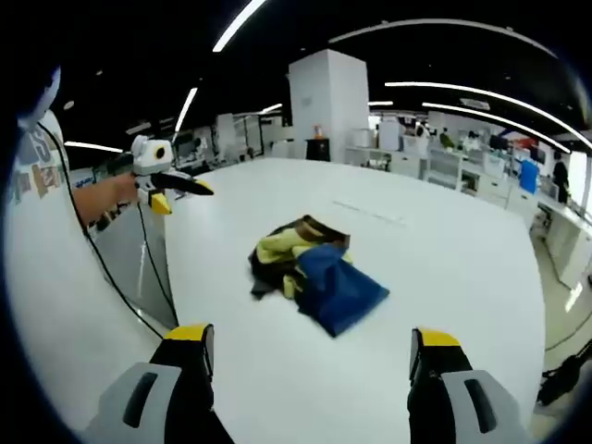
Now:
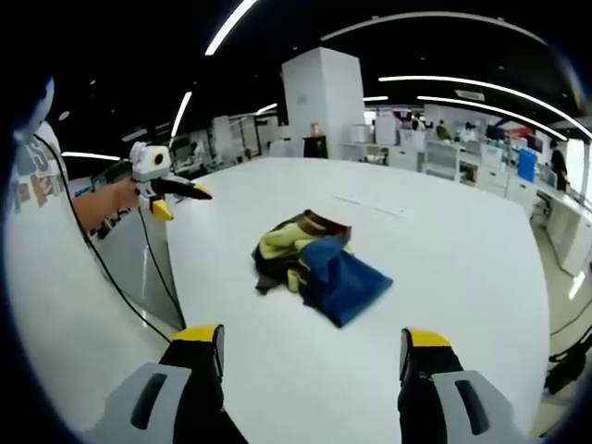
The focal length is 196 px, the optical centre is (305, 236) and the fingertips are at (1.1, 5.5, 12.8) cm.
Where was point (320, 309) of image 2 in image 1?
[315, 317]
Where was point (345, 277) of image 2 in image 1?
[342, 285]
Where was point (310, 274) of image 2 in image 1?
[306, 281]
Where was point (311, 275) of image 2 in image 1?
[307, 282]
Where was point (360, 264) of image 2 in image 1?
[357, 273]
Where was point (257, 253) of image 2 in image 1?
[254, 257]
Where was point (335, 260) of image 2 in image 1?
[332, 269]
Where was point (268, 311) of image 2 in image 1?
[263, 316]
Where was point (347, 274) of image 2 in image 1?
[344, 283]
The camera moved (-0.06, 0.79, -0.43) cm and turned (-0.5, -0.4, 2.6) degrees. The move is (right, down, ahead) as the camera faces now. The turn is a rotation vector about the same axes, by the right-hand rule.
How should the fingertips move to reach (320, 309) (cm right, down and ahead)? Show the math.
In image 1: (315, 317)
Lens distortion: small
Corrected for the turn = (315, 317) rotated by (0.5, 0.4, -2.6) degrees = (320, 314)
Parallax in y = 314 - 309 = 5 px, too small to triangulate
Estimated depth ≈ 28.1 cm
Right of the camera ≈ 2.2 cm
Down from the camera ≈ 11.0 cm
Offset = (right, down, depth) - fingertips = (2.2, 11.0, 28.1) - (1.1, 5.5, 12.8) = (1.1, 5.5, 15.3) cm
Between the fingers? no
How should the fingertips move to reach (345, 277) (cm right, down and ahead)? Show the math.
In image 1: (342, 285)
Lens distortion: small
Corrected for the turn = (342, 285) rotated by (0.5, 0.4, -2.6) degrees = (345, 281)
Parallax in y = 281 - 277 = 4 px, too small to triangulate
Estimated depth ≈ 29.4 cm
Right of the camera = (x - centre x) * depth / focal length = (345 - 305) * 29.4 / 196 = 6.0 cm
Down from the camera = (y - centre y) * depth / focal length = (277 - 236) * 29.4 / 196 = 6.1 cm
Offset = (right, down, depth) - fingertips = (6.0, 6.1, 29.4) - (1.1, 5.5, 12.8) = (4.9, 0.6, 16.6) cm
Between the fingers? no
